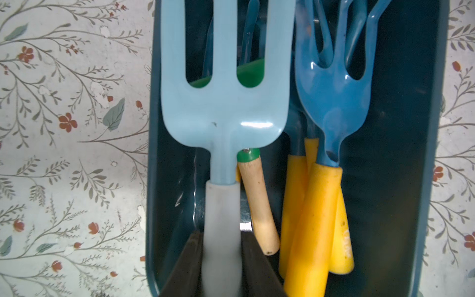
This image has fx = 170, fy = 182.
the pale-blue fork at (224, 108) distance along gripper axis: 2 centimeters
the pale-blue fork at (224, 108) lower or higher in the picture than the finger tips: higher
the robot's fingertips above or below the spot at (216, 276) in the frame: above
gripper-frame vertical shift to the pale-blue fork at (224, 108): up by 7 centimeters
